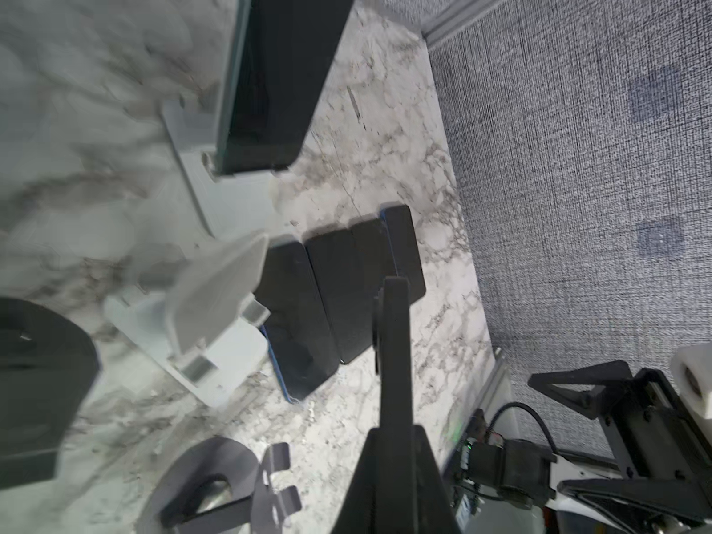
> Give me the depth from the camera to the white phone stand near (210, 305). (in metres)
Depth: 0.174 metres.
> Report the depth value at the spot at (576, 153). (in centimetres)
Somewhere near 54.4 centimetres.
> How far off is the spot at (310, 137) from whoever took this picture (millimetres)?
The spot at (310, 137) sits about 369 millimetres away.
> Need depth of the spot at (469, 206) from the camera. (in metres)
That's 0.714 metres.
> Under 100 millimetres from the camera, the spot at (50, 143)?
No.
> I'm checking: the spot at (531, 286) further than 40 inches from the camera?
No.
